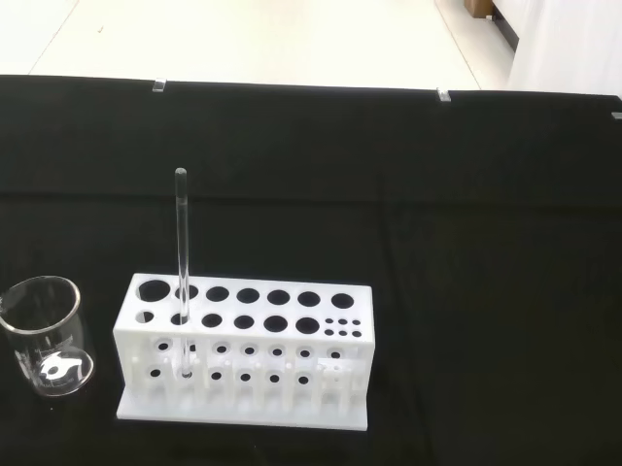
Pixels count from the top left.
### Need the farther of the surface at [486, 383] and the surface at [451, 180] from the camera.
surface at [451, 180]

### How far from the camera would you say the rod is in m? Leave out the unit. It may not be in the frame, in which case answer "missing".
0.477

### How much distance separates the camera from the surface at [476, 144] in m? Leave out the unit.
0.937

